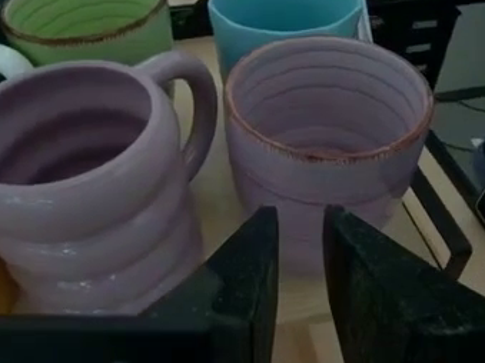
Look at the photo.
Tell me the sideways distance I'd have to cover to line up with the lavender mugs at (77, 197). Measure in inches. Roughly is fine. 3 inches to the left
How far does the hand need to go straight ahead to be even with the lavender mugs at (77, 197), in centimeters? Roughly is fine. Roughly 4 centimeters
